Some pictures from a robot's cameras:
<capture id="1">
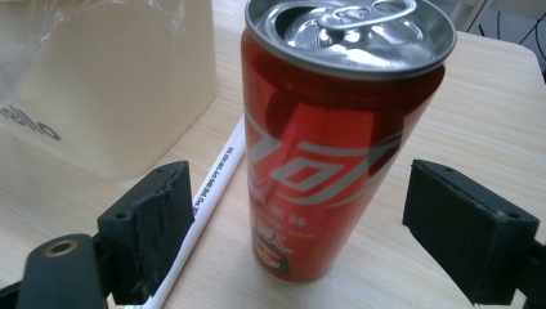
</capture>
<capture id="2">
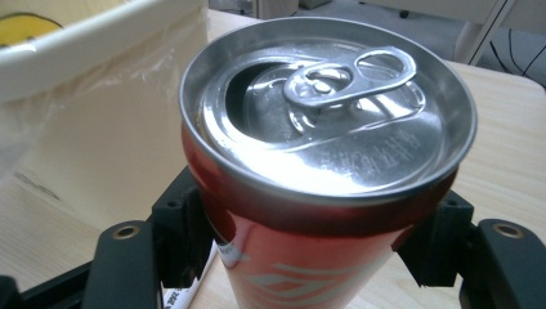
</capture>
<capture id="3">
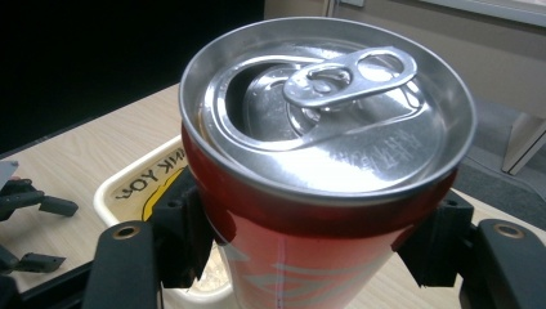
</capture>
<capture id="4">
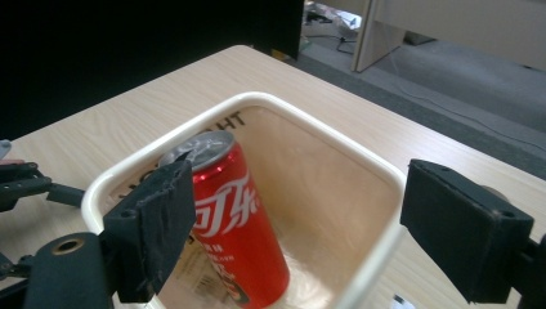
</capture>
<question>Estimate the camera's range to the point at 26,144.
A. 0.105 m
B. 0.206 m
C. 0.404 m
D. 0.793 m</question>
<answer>C.</answer>
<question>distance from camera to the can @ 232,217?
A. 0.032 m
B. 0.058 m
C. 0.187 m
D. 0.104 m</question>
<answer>C.</answer>
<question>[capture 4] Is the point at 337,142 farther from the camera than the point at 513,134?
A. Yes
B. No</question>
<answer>B.</answer>
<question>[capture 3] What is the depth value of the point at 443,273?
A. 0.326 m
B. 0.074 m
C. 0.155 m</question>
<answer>B.</answer>
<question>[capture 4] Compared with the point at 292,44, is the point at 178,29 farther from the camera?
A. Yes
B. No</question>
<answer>B.</answer>
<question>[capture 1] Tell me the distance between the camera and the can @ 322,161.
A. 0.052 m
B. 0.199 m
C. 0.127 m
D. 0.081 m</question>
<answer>D.</answer>
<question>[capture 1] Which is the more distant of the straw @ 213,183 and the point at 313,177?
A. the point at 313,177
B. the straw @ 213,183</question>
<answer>B.</answer>
